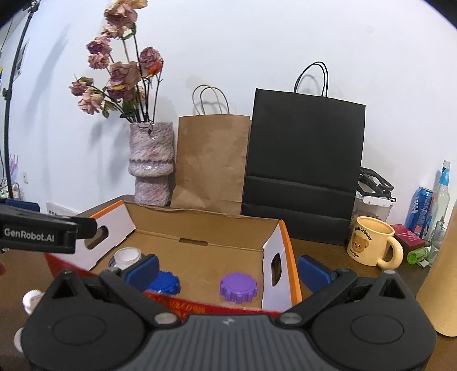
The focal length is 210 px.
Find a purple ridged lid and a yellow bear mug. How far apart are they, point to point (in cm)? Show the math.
Purple ridged lid: pixel (238, 287), depth ≈ 27.9 cm
Yellow bear mug: pixel (372, 239), depth ≈ 35.0 cm
Gap in the image plane ≈ 27.5 cm
Depth gap = 35.0 - 27.9 = 7.1 cm
Straight-line distance = √(gap in the image plane² + depth gap²) = √(27.5² + 7.1²) = 28.4 cm
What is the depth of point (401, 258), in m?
0.30
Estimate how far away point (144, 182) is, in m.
0.56
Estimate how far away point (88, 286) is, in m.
0.07
